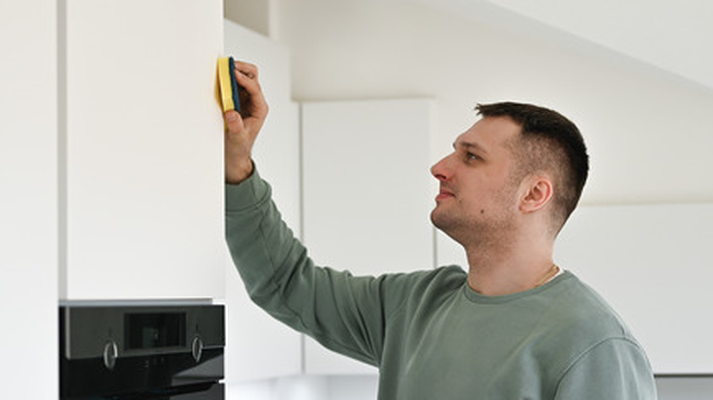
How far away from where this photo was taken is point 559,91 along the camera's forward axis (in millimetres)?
3291

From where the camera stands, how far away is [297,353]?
126 inches

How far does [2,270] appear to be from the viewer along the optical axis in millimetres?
1372

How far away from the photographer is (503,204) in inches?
73.3

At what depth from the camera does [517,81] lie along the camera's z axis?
10.9 ft

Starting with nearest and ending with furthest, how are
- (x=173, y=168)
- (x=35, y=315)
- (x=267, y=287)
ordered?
(x=35, y=315)
(x=173, y=168)
(x=267, y=287)

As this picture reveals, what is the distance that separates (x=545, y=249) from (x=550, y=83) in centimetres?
147

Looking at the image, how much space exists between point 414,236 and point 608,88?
1.95 ft

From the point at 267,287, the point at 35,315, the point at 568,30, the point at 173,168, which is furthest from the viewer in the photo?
the point at 568,30

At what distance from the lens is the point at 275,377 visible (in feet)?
10.8

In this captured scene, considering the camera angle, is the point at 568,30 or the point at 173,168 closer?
the point at 173,168

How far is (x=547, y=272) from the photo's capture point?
188 cm

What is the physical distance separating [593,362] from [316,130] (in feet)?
5.51

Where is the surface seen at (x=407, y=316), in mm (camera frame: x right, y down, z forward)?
(75, 171, 1976)

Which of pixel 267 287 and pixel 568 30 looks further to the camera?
pixel 568 30

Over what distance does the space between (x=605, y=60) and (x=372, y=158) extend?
59 centimetres

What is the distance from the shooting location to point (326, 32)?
3.39m

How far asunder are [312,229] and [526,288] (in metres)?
1.42

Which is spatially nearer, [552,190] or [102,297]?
[102,297]

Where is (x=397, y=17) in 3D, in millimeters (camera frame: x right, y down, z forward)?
(103, -453, 3378)

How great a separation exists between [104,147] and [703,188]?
198 cm

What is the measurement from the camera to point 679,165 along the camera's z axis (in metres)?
3.20

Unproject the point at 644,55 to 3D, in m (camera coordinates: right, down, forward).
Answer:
(0.63, -0.32, 2.96)
